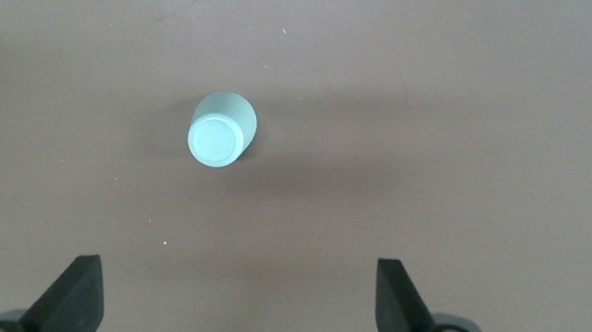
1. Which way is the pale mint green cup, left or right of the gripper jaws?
The pale mint green cup lies to the gripper's left.
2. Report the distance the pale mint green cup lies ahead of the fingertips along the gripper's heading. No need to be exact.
Ignoring sideways offset, the pale mint green cup is ahead of the fingertips along the gripper's axis by 12 inches.
